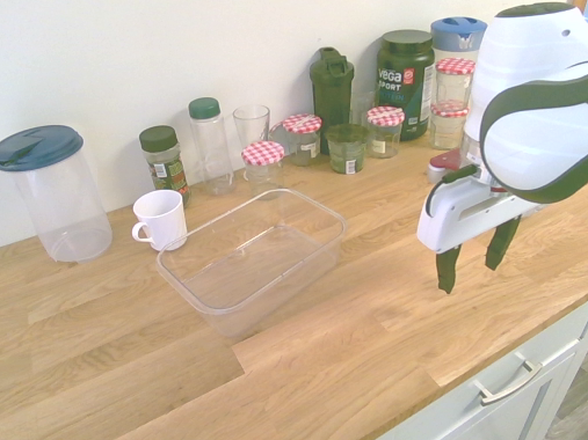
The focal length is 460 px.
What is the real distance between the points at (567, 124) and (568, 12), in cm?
14.9
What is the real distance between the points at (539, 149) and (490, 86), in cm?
13.4
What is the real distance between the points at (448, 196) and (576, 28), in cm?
19.1
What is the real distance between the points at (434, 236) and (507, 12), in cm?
23.7
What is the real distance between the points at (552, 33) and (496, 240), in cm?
29.5
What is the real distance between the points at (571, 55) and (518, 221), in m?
0.251
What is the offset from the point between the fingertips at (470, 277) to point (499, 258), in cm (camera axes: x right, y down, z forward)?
3.8, -2.6, -0.4
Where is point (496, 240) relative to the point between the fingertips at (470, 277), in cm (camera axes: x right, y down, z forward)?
3.2, -5.2, -1.1
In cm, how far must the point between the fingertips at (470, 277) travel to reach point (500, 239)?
6.6
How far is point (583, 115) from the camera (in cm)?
32.7
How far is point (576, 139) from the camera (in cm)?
33.4
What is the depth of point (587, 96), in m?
0.322
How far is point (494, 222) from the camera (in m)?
0.565
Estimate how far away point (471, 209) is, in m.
0.530
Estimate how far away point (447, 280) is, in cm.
60.6
